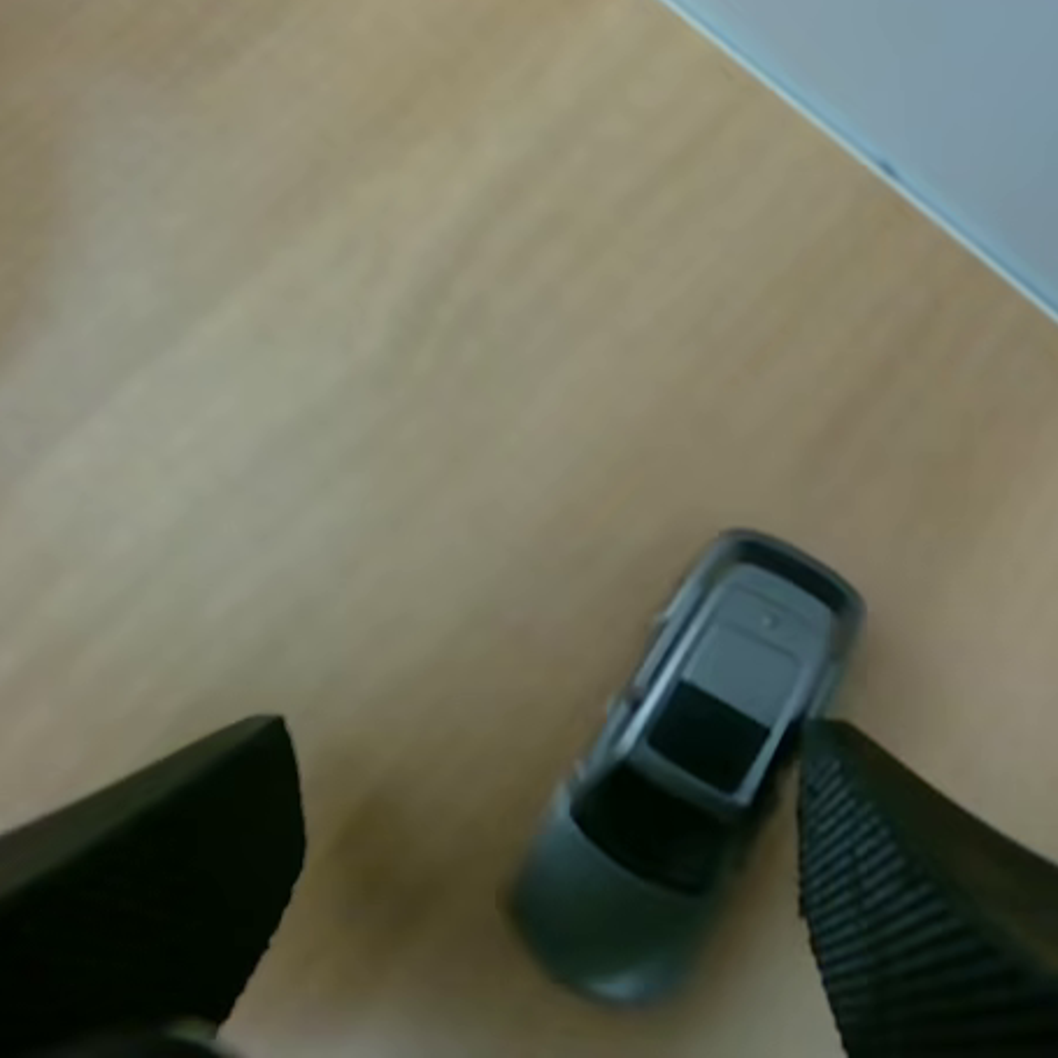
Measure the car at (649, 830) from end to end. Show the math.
Actual span ≈ 6.6 cm
Edges: (570, 984), (794, 550)
Span in pixels = √((794 − 570)² + (984 − 550)²) = 488 px
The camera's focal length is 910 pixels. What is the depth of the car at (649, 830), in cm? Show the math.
Depth = focal length × actual span / span in pixels = 910 × 6.6 / 488 = 12.3 cm
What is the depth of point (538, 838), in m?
0.122
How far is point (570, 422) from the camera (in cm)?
14.7
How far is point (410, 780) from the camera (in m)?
0.132
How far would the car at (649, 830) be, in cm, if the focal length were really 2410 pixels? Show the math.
Depth = focal length × actual span / span in pixels = 2410 × 6.6 / 488 = 32.6 cm
